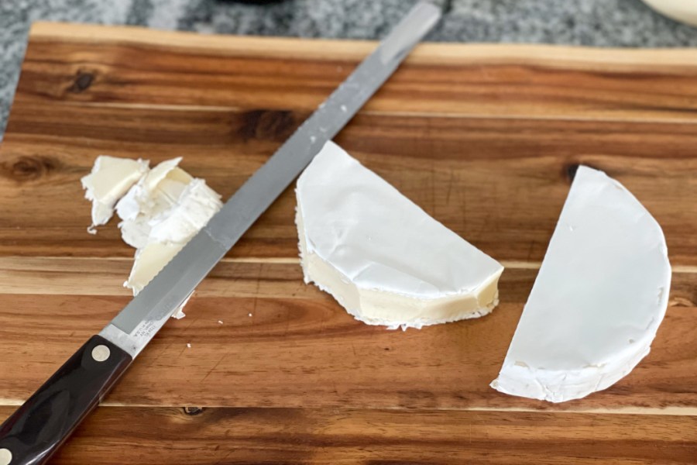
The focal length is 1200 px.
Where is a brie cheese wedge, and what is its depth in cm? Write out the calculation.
Pixel: (591, 296)
Edges: (550, 399), (630, 194)
Size in the image = √((630 − 550)² + (399 − 194)²) = 220 px
Actual size ≈ 10.5 cm
Depth = focal length × actual size ÷ size in the image = 1200 × 10.5 ÷ 220 = 57.3 cm
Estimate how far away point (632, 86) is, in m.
0.676
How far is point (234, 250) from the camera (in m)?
0.610
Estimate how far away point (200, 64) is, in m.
0.671
